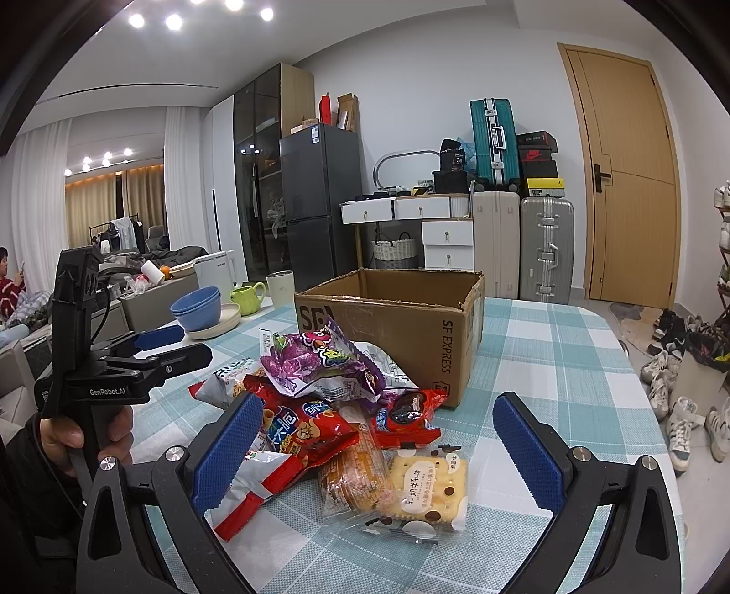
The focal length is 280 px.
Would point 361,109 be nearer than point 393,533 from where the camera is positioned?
No

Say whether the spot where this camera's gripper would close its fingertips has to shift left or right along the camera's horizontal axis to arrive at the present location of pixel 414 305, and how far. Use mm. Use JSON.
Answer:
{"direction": "right", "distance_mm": 36}

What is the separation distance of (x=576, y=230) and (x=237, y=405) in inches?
128.41

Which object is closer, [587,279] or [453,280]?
[453,280]

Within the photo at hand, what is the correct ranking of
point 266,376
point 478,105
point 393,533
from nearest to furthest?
point 393,533 → point 266,376 → point 478,105

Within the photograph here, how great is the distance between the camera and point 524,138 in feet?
6.06

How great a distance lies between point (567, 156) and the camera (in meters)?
2.10

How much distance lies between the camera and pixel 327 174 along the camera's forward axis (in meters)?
2.65

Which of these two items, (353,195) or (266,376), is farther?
(353,195)

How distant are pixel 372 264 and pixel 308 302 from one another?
2.59m

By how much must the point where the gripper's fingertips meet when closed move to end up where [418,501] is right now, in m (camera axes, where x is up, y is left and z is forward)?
(-0.107, -0.030, 0.054)

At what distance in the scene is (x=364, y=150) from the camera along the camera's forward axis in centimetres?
291.3

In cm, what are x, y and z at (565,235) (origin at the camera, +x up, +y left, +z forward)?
(62.3, -143.7, 173.8)

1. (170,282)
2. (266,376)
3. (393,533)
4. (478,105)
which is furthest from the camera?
(478,105)

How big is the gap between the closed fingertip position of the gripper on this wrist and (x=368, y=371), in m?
0.10

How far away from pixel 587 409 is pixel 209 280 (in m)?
1.32

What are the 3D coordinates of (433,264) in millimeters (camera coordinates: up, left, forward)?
(447, -473, 2356)

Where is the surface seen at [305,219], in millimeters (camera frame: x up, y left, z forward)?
(1087, 811, 2919)

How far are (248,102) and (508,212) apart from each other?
3.84 meters

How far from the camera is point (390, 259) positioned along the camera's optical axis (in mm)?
2529

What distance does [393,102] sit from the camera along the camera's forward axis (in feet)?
8.29

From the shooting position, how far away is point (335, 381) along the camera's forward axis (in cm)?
23.3

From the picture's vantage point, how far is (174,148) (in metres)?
2.91

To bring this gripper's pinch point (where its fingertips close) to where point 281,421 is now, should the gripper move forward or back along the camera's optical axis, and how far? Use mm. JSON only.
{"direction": "forward", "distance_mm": 76}

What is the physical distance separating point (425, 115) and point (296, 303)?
3071 mm

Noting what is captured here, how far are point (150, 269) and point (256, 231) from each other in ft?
8.35

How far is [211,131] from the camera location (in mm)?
3185
